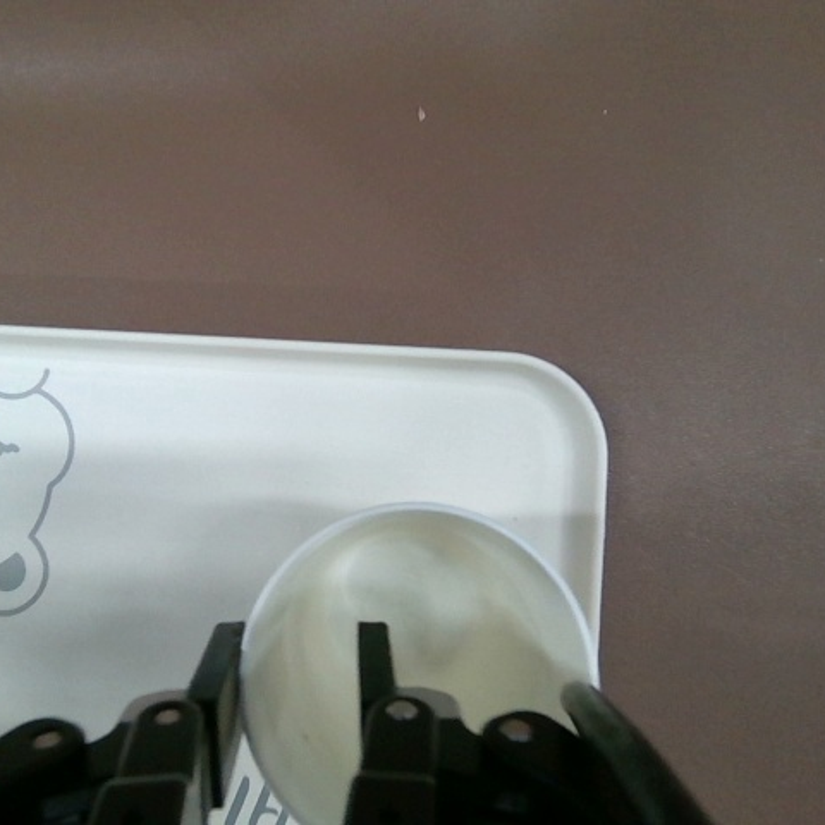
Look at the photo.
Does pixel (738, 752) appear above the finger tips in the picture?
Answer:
No
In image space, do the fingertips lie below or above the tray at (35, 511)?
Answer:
Below
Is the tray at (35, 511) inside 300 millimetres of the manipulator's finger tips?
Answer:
Yes
